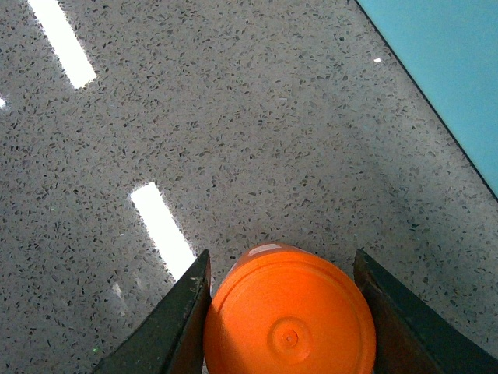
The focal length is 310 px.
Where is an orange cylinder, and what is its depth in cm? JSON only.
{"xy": [290, 319], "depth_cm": 7.7}
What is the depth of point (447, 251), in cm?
15.9
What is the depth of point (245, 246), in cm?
16.4
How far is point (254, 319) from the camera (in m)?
0.078
